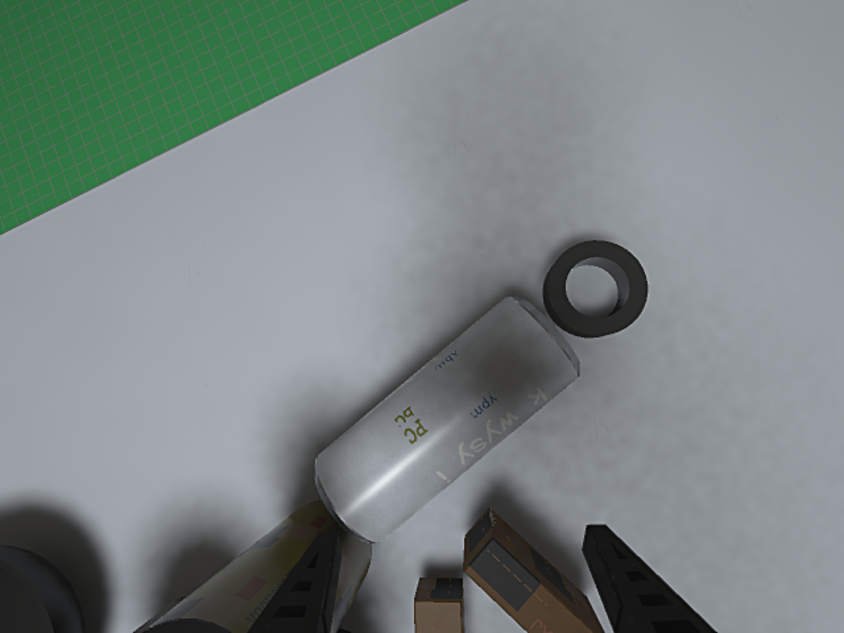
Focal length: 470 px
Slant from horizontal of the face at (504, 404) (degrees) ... 26
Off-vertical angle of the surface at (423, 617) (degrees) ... 90
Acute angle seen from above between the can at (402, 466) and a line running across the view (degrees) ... 40
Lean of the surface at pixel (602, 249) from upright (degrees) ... 89
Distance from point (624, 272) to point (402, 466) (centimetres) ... 14.9
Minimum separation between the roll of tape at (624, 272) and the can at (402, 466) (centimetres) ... 1.1
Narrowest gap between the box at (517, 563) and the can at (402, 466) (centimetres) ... 2.6
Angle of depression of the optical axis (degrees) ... 81
